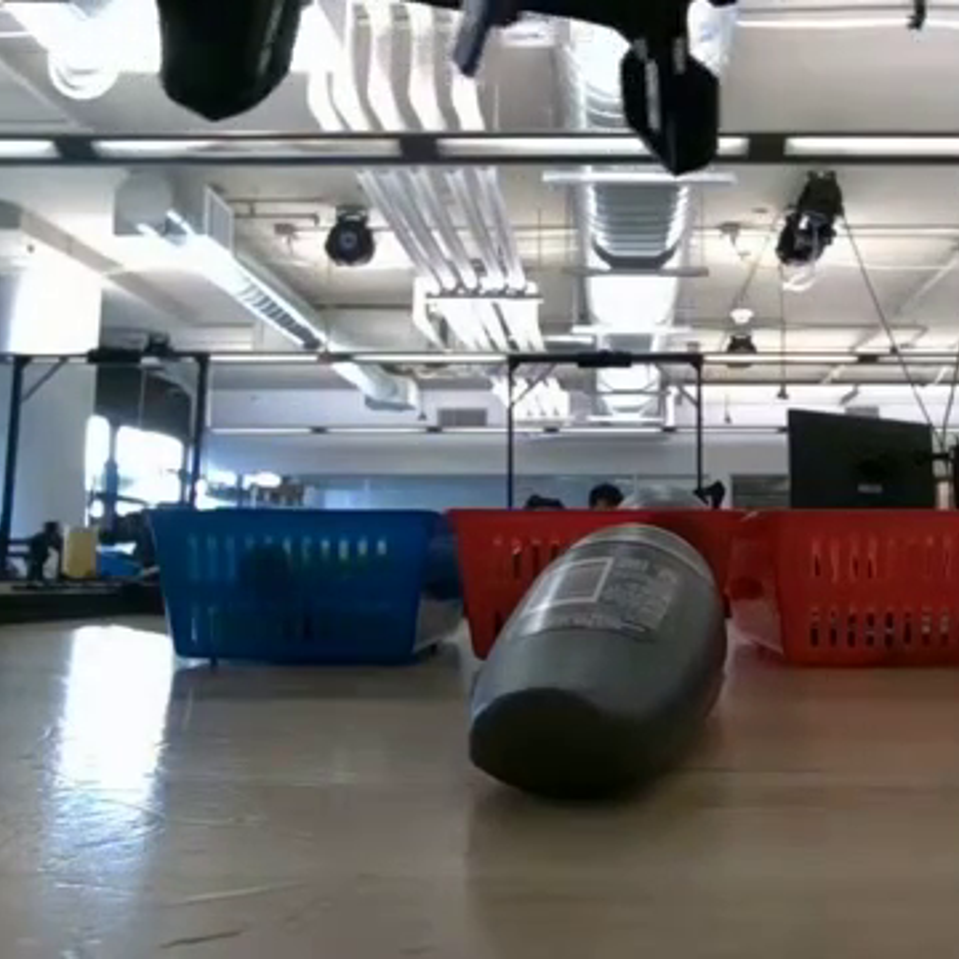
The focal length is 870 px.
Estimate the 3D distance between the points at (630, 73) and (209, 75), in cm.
18.5
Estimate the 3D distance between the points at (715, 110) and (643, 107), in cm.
5.5
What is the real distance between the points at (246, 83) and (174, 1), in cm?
4.1
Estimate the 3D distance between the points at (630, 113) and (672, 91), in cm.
3.7
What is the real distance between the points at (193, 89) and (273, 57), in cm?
5.6
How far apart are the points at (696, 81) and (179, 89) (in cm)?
20.5
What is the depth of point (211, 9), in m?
0.312
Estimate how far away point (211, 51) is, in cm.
30.5
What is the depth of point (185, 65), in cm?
30.9
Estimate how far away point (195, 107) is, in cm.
32.0
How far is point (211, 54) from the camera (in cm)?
30.5
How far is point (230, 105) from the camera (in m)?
0.320
